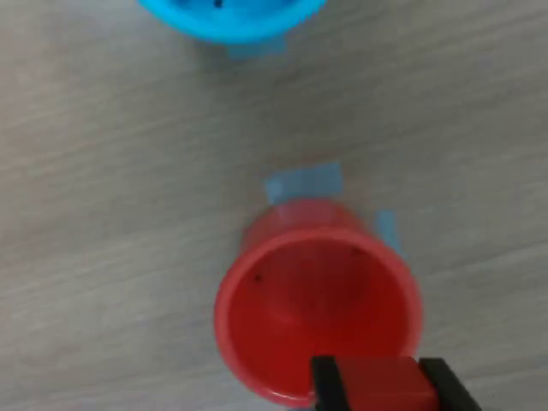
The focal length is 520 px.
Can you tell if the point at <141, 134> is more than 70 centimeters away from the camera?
no
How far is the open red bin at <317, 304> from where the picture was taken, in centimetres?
31.1 centimeters
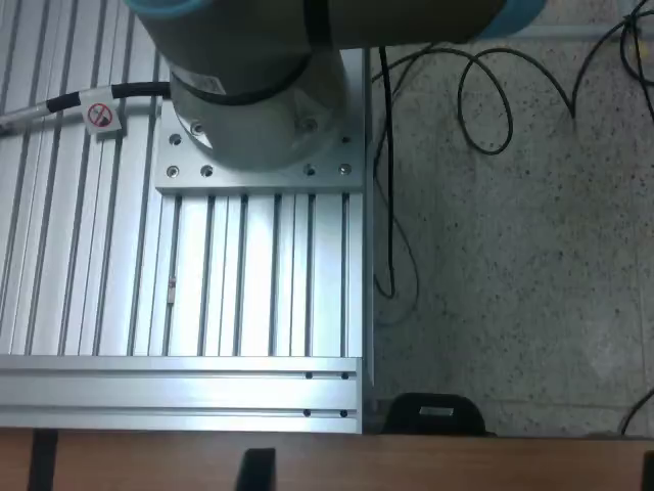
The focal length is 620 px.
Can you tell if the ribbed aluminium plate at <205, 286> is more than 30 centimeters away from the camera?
yes
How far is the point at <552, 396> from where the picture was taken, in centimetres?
124.0 centimeters
